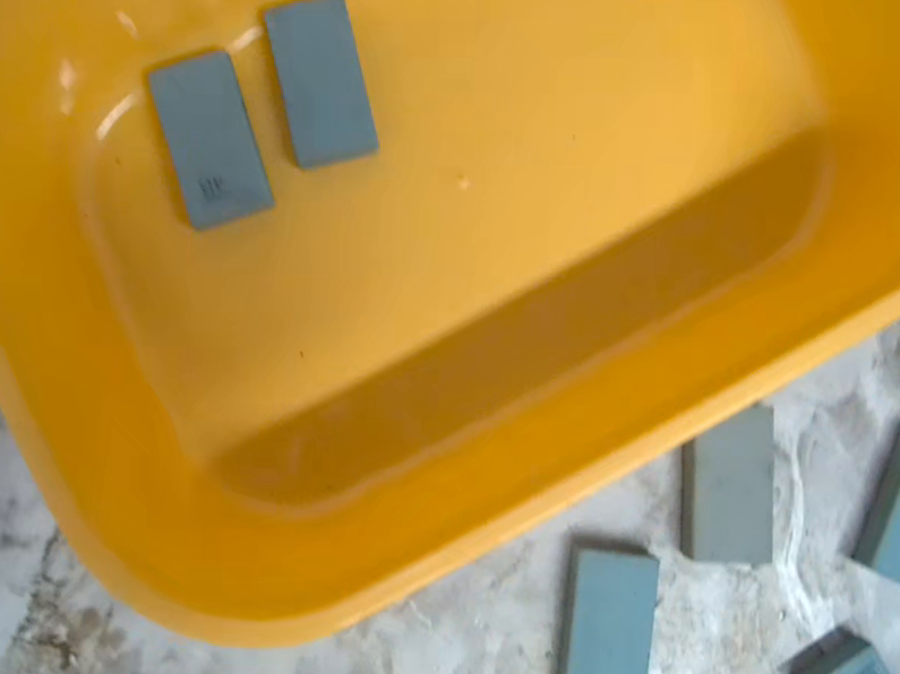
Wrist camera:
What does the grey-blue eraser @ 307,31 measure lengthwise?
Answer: about 4.6 cm
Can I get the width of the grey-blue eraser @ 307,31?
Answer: about 2.4 cm
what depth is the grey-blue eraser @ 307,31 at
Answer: about 22.1 cm
